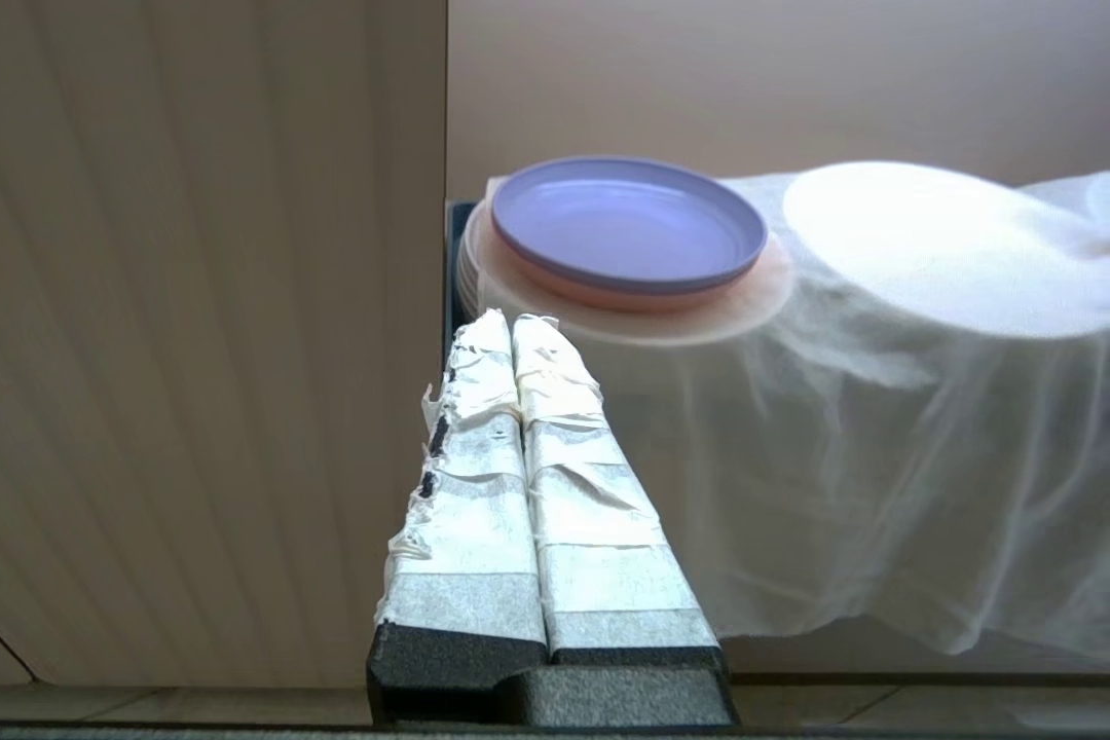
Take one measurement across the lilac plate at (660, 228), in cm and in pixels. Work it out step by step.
Real size: about 19.5 cm
Endpoints: (492, 213), (767, 238)
Size in pixels = sqrt((767 - 492)^2 + (238 - 213)^2) = 276 px
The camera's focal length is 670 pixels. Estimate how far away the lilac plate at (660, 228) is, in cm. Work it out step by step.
Distance = focal length * real size / size in pixels = 670 * 19.5 / 276 = 47.3 cm
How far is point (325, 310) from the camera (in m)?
0.357
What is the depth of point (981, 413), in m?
0.454
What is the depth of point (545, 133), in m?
0.663
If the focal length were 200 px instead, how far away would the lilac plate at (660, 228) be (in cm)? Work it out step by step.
Distance = focal length * real size / size in pixels = 200 * 19.5 / 276 = 14.1 cm
